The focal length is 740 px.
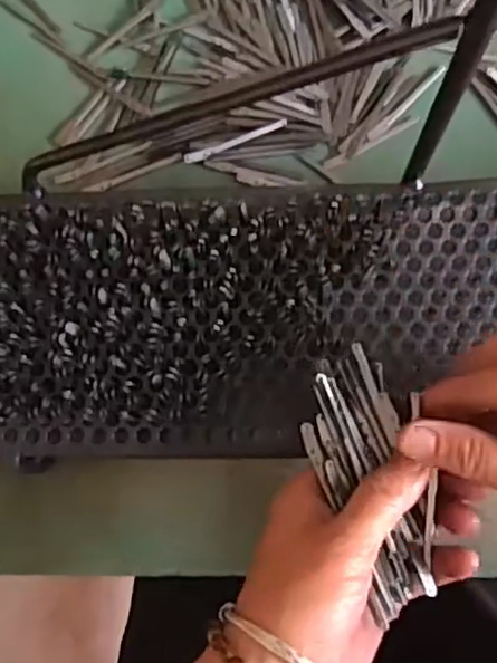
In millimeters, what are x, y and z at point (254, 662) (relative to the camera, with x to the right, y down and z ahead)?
(2, 128, 292)

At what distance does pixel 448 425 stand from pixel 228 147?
0.24 meters

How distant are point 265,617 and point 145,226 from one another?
0.676 ft

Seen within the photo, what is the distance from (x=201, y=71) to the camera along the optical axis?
472 mm

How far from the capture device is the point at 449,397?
321mm

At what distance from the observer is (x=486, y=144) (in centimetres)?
45.8

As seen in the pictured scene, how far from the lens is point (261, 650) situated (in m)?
0.29

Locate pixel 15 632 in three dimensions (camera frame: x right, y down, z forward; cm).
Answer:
(-31.3, 40.0, 99.6)

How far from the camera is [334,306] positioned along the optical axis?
38.7 centimetres

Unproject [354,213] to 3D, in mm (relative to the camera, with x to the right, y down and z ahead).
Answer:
(55, -62, 383)

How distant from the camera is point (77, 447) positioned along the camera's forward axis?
386mm

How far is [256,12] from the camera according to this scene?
477 millimetres

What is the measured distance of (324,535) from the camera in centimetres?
31.0

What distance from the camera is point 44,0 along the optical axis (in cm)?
49.2

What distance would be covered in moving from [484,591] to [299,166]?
11.18 inches

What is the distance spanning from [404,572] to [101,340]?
188 mm
